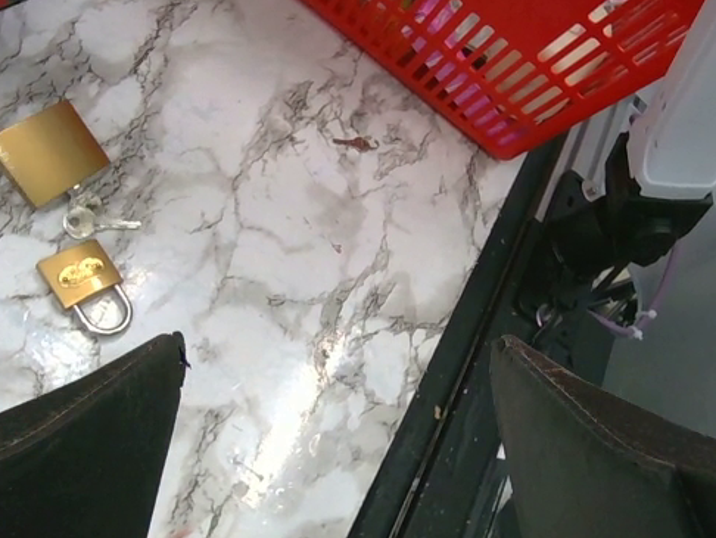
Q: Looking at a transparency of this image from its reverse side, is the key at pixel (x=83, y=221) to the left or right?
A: Right.
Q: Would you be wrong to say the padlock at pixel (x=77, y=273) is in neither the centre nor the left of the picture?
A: Yes.
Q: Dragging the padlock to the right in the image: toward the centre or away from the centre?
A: Toward the centre.
